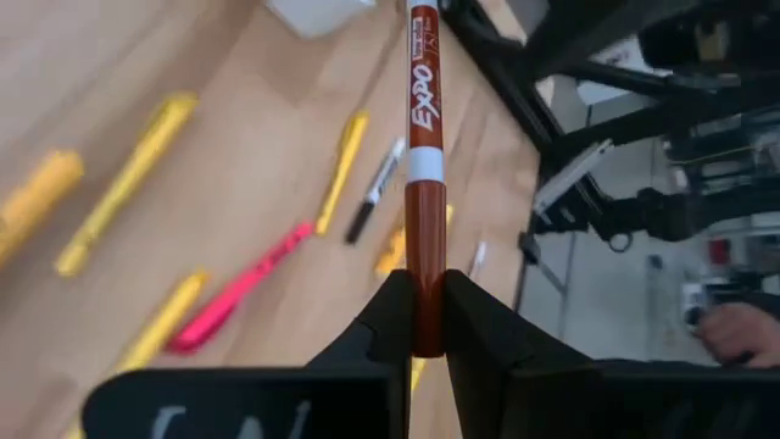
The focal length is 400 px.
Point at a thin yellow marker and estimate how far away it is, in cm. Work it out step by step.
Position in the image: (179, 104)
Opposite edges: (63, 274), (188, 92)
Size in the image = √((188 − 63)² + (274 − 92)²) = 221 px
Physical size ≈ 13.7 cm
Distance = focal length × physical size / size in the image = 400 × 13.7 / 221 = 24.8 cm
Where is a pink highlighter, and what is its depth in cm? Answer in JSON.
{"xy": [204, 324], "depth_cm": 26.0}
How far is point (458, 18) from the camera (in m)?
0.509
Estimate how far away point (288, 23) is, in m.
0.345
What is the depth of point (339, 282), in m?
0.350
